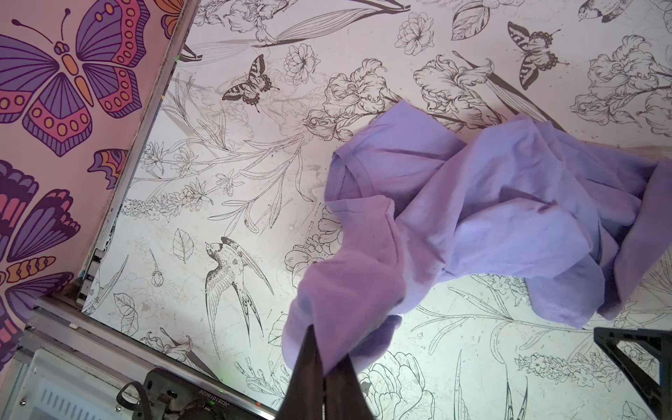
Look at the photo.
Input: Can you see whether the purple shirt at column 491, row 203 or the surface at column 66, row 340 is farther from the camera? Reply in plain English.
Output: The surface at column 66, row 340, by depth.
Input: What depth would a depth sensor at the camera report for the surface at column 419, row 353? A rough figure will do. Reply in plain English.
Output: About 0.30 metres.
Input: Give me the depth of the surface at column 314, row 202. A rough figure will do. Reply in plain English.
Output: It's roughly 0.34 metres from the lens.
